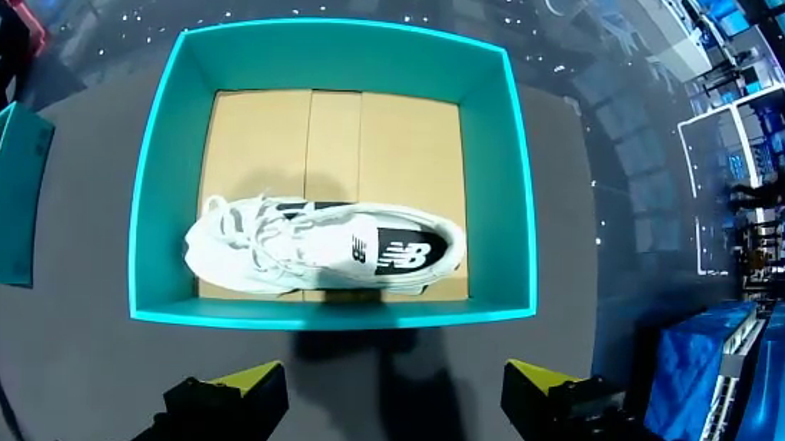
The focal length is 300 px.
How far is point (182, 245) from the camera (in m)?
0.29
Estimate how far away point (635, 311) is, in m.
1.23
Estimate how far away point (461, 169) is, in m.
0.40
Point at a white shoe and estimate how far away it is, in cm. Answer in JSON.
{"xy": [323, 248], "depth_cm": 26.7}
